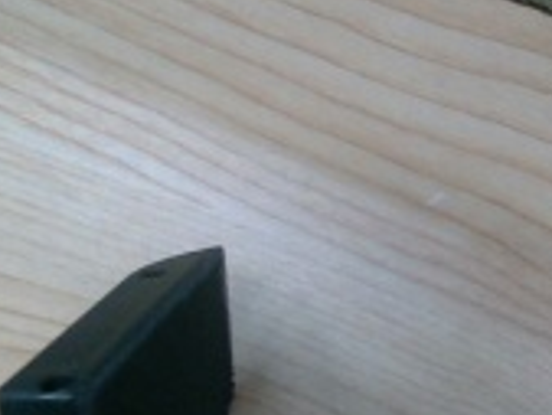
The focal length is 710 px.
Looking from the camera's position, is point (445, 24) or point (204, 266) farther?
point (445, 24)

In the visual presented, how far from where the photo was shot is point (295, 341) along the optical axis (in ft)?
0.350

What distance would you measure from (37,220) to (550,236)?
0.084 m

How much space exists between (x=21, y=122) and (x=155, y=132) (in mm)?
24

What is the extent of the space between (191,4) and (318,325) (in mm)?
75

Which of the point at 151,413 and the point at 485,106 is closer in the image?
the point at 151,413

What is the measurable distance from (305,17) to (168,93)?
31mm

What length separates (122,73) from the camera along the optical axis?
0.141 m

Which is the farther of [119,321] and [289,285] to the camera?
[289,285]

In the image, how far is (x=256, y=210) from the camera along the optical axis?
0.396 ft

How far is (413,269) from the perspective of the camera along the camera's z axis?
0.110 m

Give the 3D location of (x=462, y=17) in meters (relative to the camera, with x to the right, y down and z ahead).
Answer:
(0.037, -0.038, 0.139)

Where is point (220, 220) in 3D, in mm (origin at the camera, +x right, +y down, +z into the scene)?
(-8, 2, 121)

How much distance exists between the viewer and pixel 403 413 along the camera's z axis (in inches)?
3.86

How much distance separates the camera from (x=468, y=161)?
0.394 feet

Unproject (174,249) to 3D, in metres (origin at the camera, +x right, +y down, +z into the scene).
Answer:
(-0.015, 0.007, 0.119)

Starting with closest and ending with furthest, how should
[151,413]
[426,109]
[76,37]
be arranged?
1. [151,413]
2. [426,109]
3. [76,37]

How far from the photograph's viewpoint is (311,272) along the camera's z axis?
11.3 centimetres

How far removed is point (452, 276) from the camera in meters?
0.109

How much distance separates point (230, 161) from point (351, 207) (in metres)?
0.023

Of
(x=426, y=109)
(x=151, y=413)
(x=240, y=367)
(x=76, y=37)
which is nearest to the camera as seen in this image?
(x=151, y=413)

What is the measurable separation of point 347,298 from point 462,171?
3.1 centimetres

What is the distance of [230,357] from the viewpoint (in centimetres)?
10.2
